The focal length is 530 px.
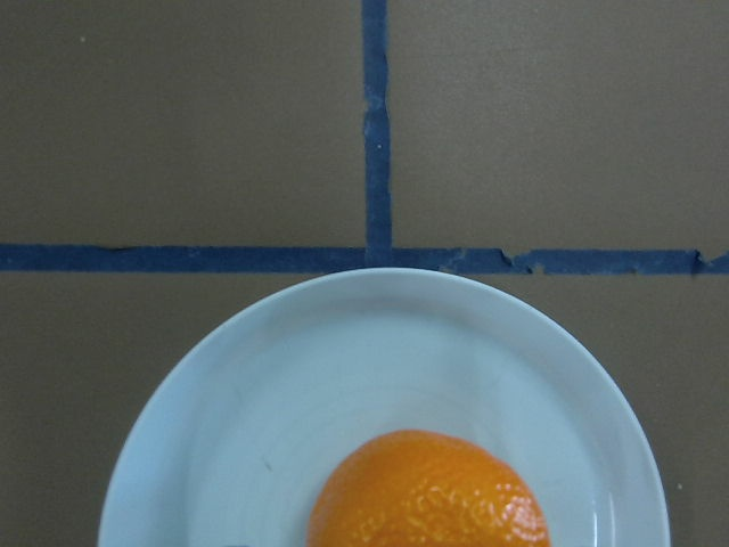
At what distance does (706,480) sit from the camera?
0.650ft

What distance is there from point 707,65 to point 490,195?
107mm

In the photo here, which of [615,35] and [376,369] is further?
[615,35]

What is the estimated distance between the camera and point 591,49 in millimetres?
211

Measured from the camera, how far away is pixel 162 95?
198mm

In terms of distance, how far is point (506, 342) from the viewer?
0.19 meters

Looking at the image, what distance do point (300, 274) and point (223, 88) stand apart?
0.251 ft

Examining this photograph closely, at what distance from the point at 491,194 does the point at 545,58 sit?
0.06 metres

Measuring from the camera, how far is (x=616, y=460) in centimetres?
18.7

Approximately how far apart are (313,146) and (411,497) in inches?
5.02

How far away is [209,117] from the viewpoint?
199 millimetres

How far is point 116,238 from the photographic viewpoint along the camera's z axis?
193 millimetres

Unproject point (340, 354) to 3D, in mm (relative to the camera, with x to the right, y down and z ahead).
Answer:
(-9, 30, 189)

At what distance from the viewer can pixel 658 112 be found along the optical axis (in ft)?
0.69

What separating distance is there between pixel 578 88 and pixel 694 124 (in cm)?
4.9

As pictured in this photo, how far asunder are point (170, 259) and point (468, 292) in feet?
0.36

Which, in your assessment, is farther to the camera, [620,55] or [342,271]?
[620,55]

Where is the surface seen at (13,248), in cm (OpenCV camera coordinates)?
(-12.8, -0.8, 19.1)

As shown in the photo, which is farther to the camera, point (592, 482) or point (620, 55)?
point (620, 55)

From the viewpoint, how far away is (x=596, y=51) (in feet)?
0.69

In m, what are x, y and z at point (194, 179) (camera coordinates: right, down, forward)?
(-0.064, -0.034, 0.197)
